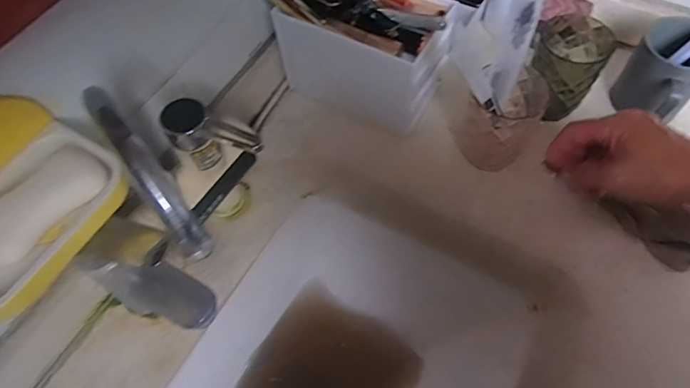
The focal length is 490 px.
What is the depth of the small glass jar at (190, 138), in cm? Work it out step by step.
Endpoints: (174, 100), (209, 169)
Real size ~ 7.1 cm
Apparent size = sqrt((209 - 174)**2 + (169 - 100)**2) = 77 px
Depth = focal length * real size / apparent size = 490 * 7.1 / 77 = 45.2 cm
